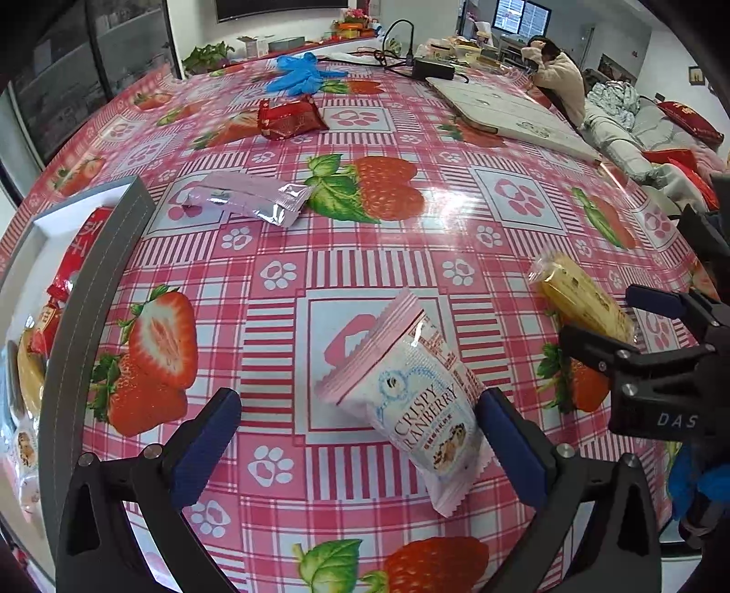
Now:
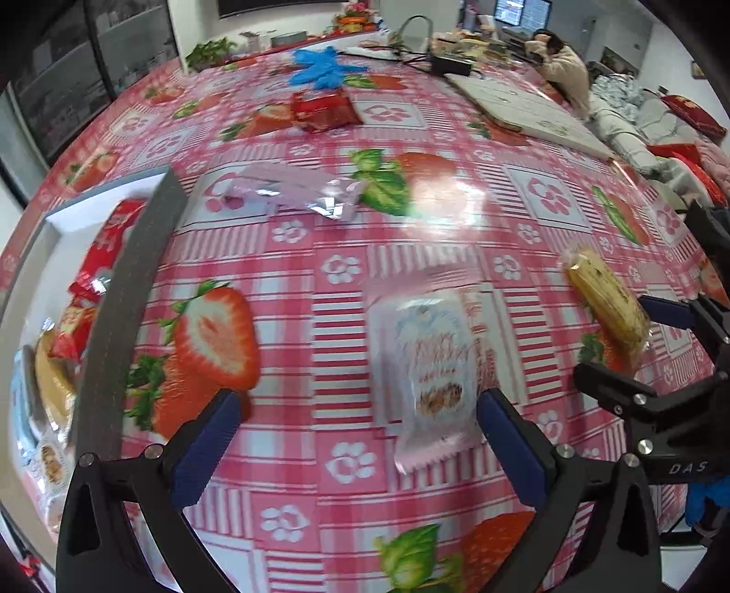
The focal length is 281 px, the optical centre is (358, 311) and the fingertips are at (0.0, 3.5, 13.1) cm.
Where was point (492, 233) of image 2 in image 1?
[446, 236]
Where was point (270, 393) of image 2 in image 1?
[203, 393]
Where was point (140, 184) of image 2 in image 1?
[112, 193]
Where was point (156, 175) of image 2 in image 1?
[125, 185]
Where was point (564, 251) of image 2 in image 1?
[532, 257]
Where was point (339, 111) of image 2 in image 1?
[304, 117]
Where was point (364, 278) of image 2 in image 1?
[299, 284]
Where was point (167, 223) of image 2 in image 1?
[133, 231]
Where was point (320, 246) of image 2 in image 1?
[263, 252]
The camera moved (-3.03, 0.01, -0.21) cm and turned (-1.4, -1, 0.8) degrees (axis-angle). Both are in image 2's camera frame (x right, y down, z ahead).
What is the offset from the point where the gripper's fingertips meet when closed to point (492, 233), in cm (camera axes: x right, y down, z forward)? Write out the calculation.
Same point in image 1: (446, 236)
Lens distortion: too large to triangulate
Depth by eye ≈ 15.8 cm
Right of the camera ≈ 8.5 cm
Down from the camera ≈ -5.0 cm
From the fingertips = (right, down, depth) − fingertips = (8.5, -5.0, 15.8) − (0.0, 3.5, 13.1) = (8.5, -8.5, 2.7) cm
Between the fingers? no
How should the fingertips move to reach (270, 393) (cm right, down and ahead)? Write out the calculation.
Same point in image 1: (203, 393)
Lens distortion: too large to triangulate
Depth by eye ≈ 11.5 cm
Right of the camera ≈ -3.8 cm
Down from the camera ≈ 3.6 cm
From the fingertips = (right, down, depth) − fingertips = (-3.8, 3.6, 11.5) − (0.0, 3.5, 13.1) = (-3.8, 0.1, -1.6) cm
Between the fingers? maybe
